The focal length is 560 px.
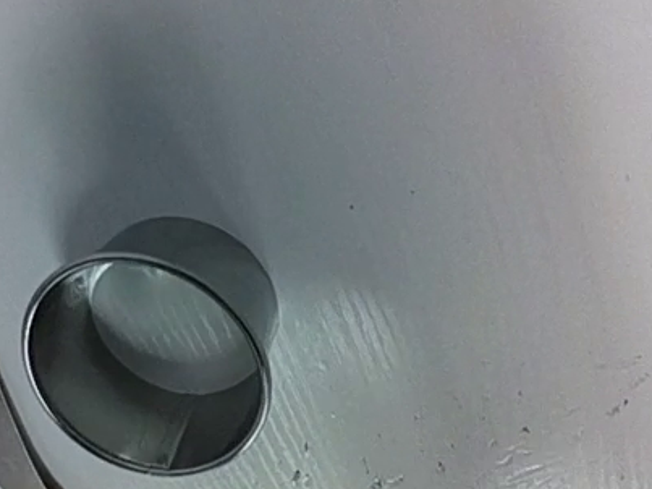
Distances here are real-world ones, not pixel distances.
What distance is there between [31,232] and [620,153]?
16.1 centimetres

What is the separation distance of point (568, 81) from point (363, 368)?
0.303 ft

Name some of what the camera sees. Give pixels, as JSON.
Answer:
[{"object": "shiny metal ring cutter", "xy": [222, 279]}]

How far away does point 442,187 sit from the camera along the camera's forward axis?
134 millimetres

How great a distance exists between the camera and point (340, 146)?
0.434 feet

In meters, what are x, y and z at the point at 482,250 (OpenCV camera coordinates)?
(0.040, 0.001, 0.140)

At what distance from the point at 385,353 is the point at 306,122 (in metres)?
0.065

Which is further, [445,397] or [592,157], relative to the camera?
[445,397]

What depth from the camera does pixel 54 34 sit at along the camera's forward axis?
12.4cm

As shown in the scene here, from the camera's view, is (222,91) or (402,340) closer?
(222,91)

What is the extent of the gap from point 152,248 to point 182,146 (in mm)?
26

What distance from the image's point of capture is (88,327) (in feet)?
0.488

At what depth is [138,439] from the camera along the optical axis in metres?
0.143

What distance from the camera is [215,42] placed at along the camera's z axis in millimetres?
125

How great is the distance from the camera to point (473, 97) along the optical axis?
12.7 centimetres

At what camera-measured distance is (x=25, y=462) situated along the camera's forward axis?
17.3cm

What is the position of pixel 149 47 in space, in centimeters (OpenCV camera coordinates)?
(-4.2, -4.8, 12.5)
